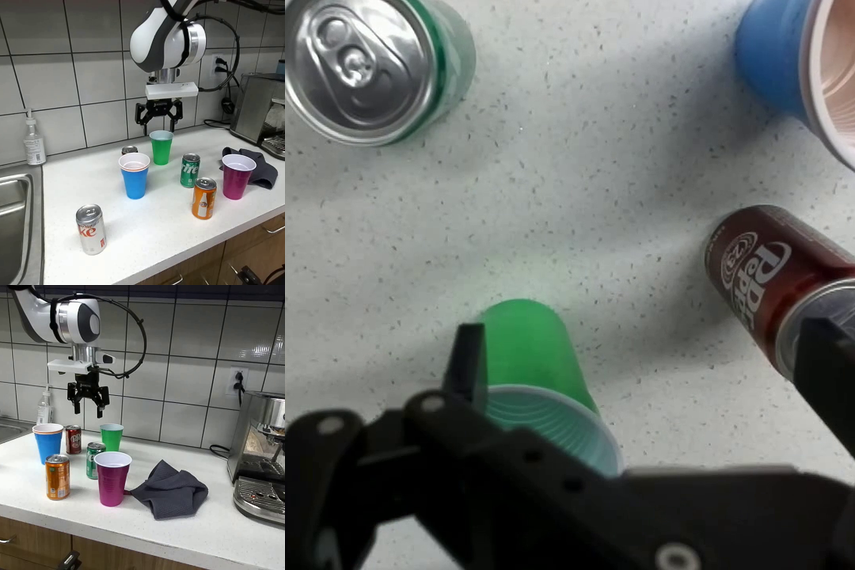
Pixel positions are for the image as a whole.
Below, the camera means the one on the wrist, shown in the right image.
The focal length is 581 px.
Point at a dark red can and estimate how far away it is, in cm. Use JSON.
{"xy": [782, 268], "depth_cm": 25.2}
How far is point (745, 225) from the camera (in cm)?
29.6
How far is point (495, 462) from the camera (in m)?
0.090
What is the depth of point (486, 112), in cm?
30.3
